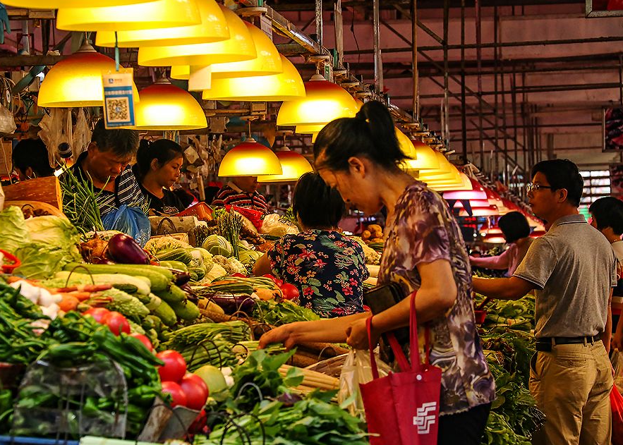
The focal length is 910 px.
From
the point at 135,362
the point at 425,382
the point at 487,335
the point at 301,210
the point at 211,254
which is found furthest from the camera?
the point at 487,335

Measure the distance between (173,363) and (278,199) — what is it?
1766 cm

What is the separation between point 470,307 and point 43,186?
1.95 m

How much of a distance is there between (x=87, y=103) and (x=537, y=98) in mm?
15727

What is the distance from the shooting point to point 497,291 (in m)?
5.12

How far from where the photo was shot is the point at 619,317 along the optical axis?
7291 millimetres

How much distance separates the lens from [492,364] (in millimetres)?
5433

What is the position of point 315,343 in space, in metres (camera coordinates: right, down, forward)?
(0.01, 0.48, 3.61)

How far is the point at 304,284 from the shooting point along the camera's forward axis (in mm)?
4571

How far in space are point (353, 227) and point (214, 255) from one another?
20.7 metres

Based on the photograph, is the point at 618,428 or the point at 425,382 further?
the point at 618,428

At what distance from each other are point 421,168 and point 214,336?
4155mm

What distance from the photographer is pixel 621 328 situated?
7002 millimetres

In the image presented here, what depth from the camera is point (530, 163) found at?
67.5ft

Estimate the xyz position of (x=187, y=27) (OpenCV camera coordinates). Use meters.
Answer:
(-0.42, -0.66, 3.07)

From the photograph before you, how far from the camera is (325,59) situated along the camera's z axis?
514 centimetres

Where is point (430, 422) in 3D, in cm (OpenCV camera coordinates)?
(39, 66, 299)

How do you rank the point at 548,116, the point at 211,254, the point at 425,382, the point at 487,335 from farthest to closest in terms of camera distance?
the point at 548,116 → the point at 487,335 → the point at 211,254 → the point at 425,382

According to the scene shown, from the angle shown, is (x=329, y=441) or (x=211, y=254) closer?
(x=329, y=441)

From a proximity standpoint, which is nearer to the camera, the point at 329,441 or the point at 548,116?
the point at 329,441

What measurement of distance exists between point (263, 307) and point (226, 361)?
92 cm

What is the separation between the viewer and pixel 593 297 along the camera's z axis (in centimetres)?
517

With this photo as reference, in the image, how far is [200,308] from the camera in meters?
3.87
